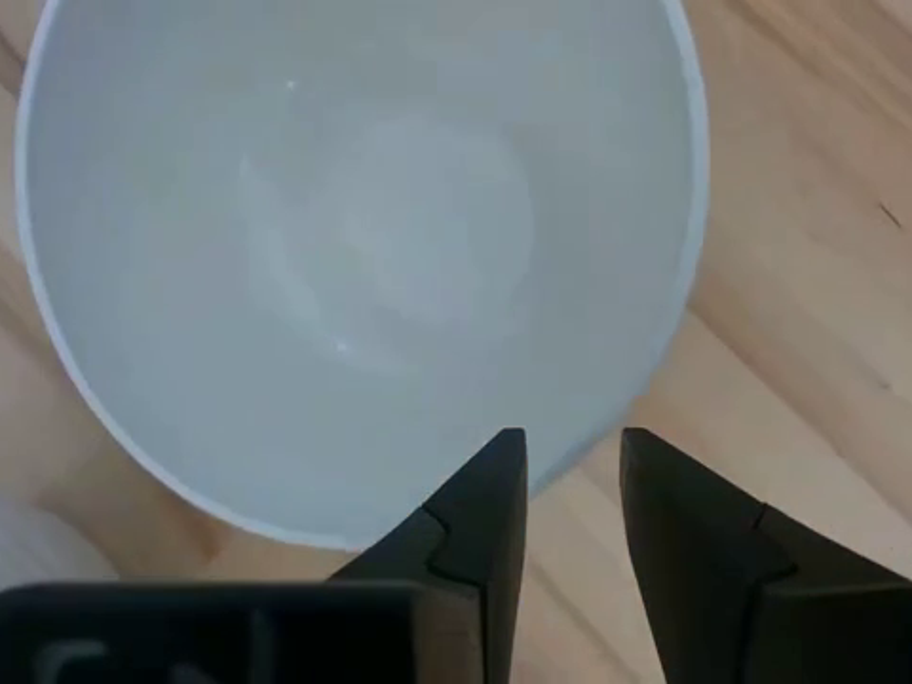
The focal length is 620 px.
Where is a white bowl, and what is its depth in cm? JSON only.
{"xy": [361, 192], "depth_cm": 19.2}
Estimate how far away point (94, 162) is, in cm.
14.8
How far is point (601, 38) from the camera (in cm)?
13.7
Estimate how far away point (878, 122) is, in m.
0.171
